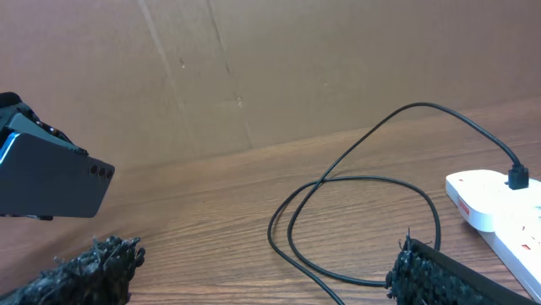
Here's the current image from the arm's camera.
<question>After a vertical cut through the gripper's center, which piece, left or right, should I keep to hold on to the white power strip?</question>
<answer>right</answer>
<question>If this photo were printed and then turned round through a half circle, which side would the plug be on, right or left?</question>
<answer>left</answer>
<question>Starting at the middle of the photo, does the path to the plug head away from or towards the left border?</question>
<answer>away from</answer>
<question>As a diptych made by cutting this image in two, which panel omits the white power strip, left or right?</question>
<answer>left</answer>
